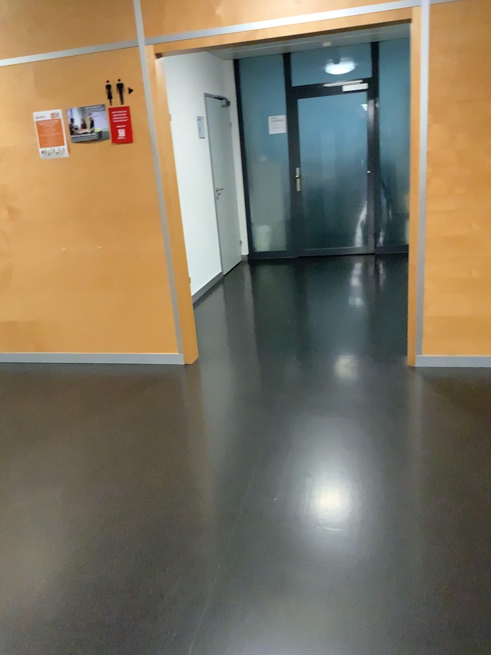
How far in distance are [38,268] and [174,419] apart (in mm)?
1668

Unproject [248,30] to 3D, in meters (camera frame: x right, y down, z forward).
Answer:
(0.02, -1.66, 3.11)

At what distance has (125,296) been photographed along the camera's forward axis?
3.82 metres

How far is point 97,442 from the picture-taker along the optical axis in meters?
2.87

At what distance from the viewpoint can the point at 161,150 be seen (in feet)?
11.3

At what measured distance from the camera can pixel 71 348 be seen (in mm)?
4055

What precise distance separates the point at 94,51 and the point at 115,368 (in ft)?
6.83

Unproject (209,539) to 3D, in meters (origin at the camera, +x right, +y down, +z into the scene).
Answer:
(-0.13, 0.84, 2.06)

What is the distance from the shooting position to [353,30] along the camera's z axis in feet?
10.1

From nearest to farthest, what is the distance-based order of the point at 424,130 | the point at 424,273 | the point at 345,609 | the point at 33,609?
the point at 345,609
the point at 33,609
the point at 424,130
the point at 424,273

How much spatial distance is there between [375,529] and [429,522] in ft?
0.69

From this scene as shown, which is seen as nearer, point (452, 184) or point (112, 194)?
point (452, 184)

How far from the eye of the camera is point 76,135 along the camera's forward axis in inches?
139

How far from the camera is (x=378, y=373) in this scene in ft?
11.3

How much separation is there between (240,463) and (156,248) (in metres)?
1.68

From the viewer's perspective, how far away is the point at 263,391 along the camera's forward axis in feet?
10.9

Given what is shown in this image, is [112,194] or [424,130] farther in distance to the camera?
[112,194]

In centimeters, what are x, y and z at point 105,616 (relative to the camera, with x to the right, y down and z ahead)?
(-45, 96, 175)

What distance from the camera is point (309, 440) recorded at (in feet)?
8.89

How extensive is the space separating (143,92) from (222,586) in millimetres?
2815

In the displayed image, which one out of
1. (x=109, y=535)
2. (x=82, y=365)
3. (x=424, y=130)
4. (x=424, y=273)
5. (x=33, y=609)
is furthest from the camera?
(x=82, y=365)

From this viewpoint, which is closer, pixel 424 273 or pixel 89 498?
pixel 89 498

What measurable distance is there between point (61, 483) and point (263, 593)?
1182 millimetres
